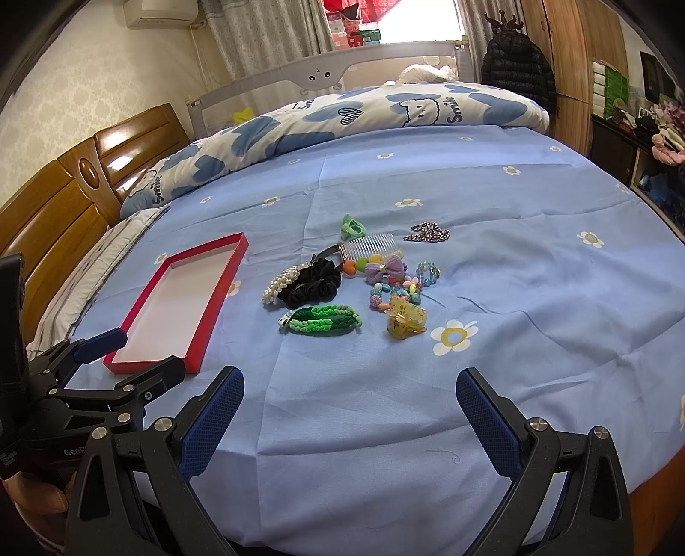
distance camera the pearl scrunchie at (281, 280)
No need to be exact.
Approximately 31 centimeters

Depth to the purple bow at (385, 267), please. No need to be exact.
Approximately 30 centimeters

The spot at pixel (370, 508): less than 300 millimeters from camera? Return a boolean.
True

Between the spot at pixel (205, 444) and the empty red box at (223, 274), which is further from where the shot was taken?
The empty red box at (223, 274)

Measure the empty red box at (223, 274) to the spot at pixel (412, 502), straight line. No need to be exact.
Approximately 37 centimeters

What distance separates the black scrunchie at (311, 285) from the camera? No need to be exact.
Approximately 32 centimeters

